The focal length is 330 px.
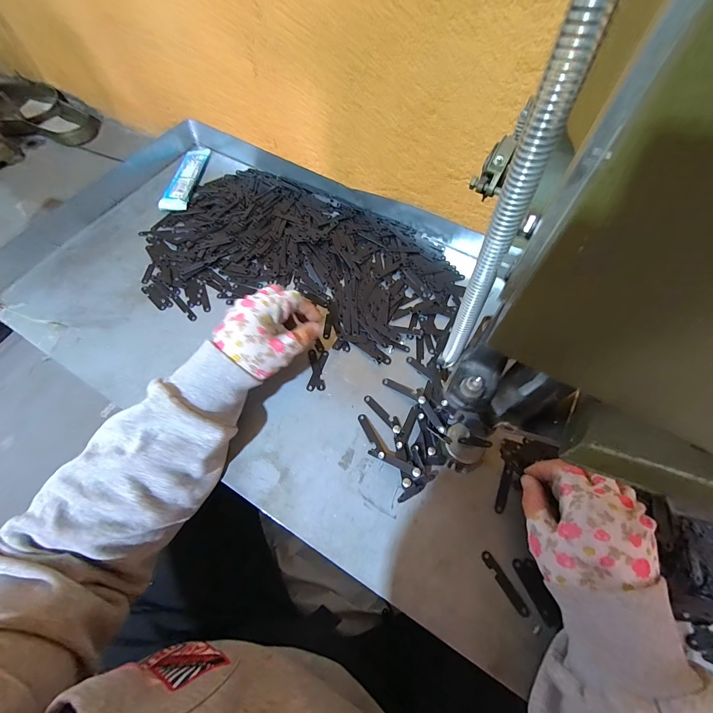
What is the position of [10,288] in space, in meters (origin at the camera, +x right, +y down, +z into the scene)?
(-0.451, -0.089, 0.435)

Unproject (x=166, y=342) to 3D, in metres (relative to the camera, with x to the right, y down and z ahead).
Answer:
(-0.228, -0.016, 0.399)

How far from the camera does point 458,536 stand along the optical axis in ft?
0.97

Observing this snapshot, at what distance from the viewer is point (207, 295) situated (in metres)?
0.43

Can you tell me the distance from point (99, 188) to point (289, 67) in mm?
1018

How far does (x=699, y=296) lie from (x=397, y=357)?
31.1 cm

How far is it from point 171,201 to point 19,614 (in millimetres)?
491

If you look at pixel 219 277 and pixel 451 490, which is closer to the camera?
pixel 451 490

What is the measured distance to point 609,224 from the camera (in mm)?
74

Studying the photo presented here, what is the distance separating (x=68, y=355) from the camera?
1.299ft

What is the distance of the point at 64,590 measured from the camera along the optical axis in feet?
0.76

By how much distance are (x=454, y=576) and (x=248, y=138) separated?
1.73 metres

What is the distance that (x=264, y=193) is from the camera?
1.656 ft

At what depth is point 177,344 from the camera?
1.312 ft

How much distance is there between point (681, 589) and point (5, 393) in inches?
75.06

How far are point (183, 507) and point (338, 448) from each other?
0.485 ft

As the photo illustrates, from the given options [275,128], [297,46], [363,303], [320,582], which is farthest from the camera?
[275,128]

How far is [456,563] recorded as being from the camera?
0.29 m

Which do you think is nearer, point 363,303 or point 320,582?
point 363,303

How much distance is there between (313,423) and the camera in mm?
351

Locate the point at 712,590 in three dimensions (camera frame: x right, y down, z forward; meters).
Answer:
(0.291, 0.192, 0.273)

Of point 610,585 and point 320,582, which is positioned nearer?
point 610,585

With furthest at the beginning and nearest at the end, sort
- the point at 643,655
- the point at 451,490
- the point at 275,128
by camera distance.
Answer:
1. the point at 275,128
2. the point at 451,490
3. the point at 643,655
